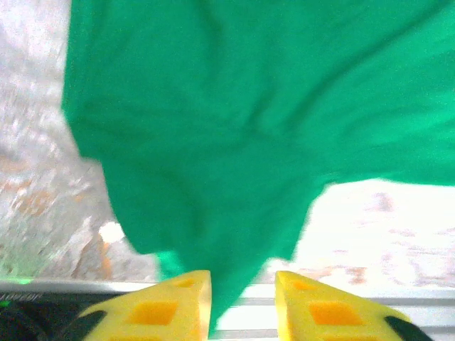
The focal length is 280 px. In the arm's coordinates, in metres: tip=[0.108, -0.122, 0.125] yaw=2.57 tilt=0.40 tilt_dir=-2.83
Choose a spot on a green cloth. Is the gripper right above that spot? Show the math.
Green cloth: at (234, 128)
Spot straight below the gripper: (195, 200)
Gap right in the image ≈ 0.029 m
Gap up in the image ≈ 0.049 m
Image right, in the arm's axes = (cos(yaw), sin(yaw)) = (cos(2.57), sin(2.57)) = (-0.841, 0.541)
Image up, in the arm's axes = (-sin(yaw), cos(yaw)) = (-0.541, -0.841)
Move = gap right * image right + gap up * image up = 0.029 * (-0.841, 0.541) + 0.049 * (-0.541, -0.841) = (-0.051, -0.026) m
New position = tip + move = (0.108, -0.122) + (-0.051, -0.026) = (0.057, -0.148) m
Length of the move = sqrt((-0.051)^2 + (-0.026)^2) = 0.057 m
Lined up (within 0.02 m)? 0.057 >= 0.02, so no
